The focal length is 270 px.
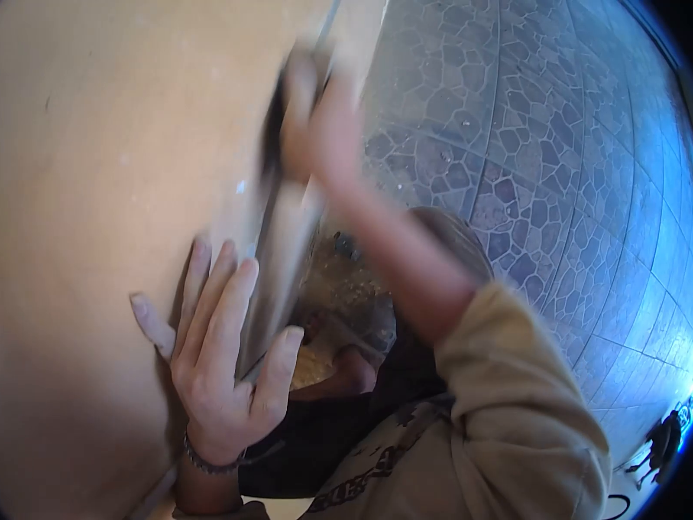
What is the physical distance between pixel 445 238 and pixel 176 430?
1.366 ft

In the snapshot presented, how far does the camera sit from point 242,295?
0.138 meters

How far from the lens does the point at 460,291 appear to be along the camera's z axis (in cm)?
23.1

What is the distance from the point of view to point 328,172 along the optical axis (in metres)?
0.202

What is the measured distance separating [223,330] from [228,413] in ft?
0.177

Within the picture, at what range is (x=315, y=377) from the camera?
0.656m

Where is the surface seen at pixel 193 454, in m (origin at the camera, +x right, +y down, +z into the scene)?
(-0.118, 0.161, 0.146)

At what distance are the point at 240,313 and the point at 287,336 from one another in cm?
3.6

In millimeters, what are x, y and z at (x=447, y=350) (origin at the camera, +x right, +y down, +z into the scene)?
(97, 85, 230)

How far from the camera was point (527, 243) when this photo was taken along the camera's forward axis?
1.715ft

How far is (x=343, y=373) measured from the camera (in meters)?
0.544

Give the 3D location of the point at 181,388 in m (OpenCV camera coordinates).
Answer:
(-0.099, 0.081, 0.127)

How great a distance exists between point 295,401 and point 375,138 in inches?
20.30

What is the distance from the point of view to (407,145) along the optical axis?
1.695 ft

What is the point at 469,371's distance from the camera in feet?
0.625

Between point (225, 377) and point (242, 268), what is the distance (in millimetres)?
63

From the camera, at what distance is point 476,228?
53.0 centimetres
